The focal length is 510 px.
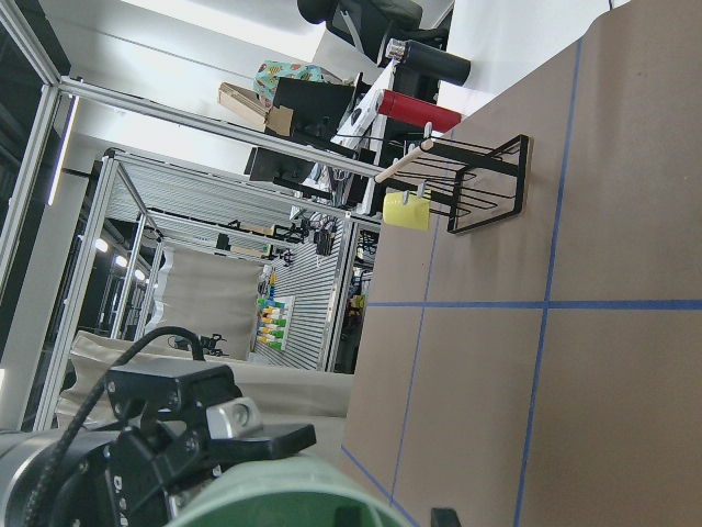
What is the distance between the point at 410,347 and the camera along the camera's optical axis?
1.101 metres

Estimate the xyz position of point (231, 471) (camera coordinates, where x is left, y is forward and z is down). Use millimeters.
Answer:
(53, 223, 93)

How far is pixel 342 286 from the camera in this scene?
206.2cm

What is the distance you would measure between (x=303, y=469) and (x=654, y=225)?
0.495 m

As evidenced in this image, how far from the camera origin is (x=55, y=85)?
1.208 meters

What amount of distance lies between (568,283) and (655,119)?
217 millimetres

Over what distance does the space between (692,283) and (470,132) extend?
24.75 inches

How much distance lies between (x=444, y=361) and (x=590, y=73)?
53.1 cm

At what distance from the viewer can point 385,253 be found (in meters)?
1.399

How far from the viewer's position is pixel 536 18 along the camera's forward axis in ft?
3.560

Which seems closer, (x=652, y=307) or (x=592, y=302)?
(x=652, y=307)

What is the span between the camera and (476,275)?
89.3cm

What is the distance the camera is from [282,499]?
0.678 ft

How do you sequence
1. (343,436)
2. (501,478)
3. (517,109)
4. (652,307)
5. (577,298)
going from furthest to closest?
(343,436), (517,109), (501,478), (577,298), (652,307)

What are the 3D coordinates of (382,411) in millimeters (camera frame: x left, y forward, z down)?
(-73, 1187, 351)

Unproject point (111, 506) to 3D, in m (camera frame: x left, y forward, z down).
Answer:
(0.141, 0.297, 0.144)

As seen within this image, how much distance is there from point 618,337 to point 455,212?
498 millimetres

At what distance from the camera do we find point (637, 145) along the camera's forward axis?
1.939 ft

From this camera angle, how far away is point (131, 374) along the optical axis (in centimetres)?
31.9

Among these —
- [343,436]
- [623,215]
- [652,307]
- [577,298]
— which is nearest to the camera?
[652,307]

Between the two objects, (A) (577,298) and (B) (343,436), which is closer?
(A) (577,298)

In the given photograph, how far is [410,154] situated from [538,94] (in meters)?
0.232

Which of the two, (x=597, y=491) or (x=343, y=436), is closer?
(x=597, y=491)
